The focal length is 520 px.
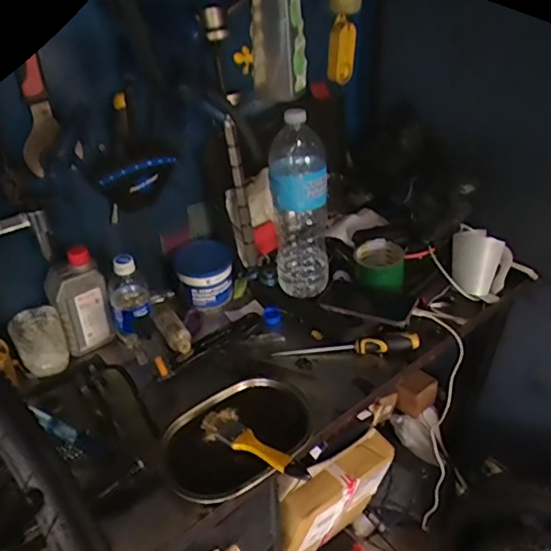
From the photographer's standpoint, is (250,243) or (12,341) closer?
(12,341)

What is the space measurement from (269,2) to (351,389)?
539 mm

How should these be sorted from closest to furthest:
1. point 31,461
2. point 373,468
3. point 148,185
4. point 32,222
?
point 31,461 < point 32,222 < point 148,185 < point 373,468

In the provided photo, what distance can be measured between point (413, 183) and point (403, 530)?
3.055 feet

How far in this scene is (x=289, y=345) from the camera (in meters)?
0.871

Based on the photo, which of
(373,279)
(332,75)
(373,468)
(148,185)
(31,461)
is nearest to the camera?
(31,461)

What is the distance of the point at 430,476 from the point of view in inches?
45.92

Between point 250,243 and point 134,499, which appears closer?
point 134,499

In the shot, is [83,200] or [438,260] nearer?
[83,200]

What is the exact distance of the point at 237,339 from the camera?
2.872 feet

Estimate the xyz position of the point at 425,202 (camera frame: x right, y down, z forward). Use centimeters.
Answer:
(27.1, -13.3, 94.9)

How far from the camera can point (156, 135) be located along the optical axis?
2.556 feet

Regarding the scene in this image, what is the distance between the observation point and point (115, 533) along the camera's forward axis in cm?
63.3

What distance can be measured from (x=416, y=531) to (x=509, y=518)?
1.143 ft

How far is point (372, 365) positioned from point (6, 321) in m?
0.564

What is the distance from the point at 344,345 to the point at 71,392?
0.429 metres

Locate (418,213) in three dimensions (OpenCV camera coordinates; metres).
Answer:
(0.260, -0.113, 0.950)

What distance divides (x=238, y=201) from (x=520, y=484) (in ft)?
2.539

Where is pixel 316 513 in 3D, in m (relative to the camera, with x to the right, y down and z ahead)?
(0.075, 0.440, 0.970)

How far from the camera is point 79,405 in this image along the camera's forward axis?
76.7 cm

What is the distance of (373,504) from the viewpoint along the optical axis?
1269 millimetres

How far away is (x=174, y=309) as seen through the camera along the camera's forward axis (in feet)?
3.019

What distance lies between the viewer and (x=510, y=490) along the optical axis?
3.454 ft
